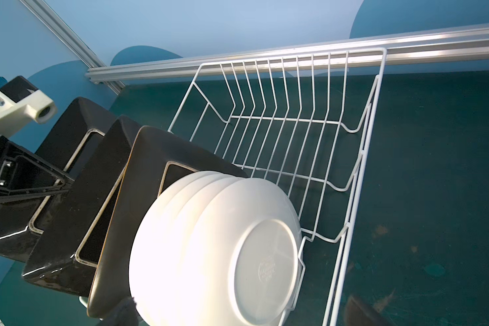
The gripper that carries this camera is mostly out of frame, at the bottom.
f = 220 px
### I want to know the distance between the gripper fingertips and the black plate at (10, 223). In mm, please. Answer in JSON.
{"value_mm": 388}

